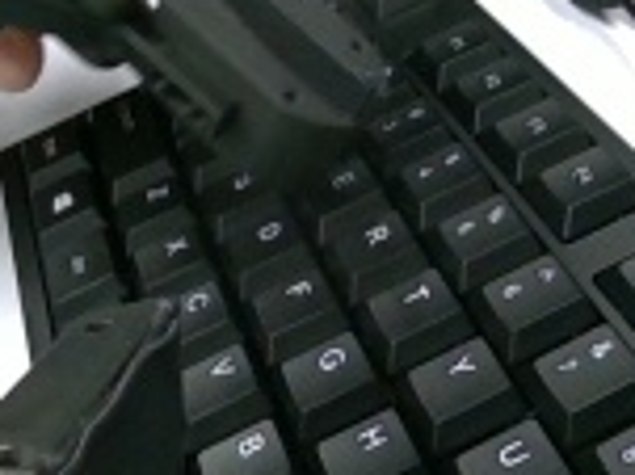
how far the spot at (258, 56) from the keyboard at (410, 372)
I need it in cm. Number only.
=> 6.3
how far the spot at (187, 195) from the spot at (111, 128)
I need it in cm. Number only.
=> 3.8
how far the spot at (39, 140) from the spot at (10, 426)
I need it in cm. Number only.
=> 18.2
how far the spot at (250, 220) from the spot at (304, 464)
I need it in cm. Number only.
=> 6.0
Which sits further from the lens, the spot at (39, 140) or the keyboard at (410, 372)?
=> spot at (39, 140)
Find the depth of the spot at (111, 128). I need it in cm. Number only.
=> 23.6
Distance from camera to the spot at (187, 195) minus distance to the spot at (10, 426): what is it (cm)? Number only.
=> 14.0
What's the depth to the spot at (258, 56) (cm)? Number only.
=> 16.9
